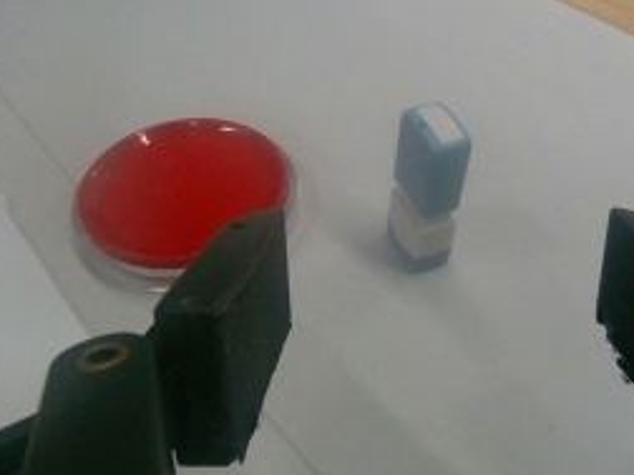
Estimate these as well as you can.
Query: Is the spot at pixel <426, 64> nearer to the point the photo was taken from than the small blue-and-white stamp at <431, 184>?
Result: No.
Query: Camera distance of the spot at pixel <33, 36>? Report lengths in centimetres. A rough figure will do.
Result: 31 centimetres.
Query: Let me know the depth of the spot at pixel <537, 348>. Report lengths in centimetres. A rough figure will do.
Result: 18 centimetres.
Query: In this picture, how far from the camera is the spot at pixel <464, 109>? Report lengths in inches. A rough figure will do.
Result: 10 inches.
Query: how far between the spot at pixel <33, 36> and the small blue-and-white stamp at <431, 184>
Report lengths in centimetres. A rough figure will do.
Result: 25 centimetres.
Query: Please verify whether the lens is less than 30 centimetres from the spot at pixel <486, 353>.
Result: Yes.
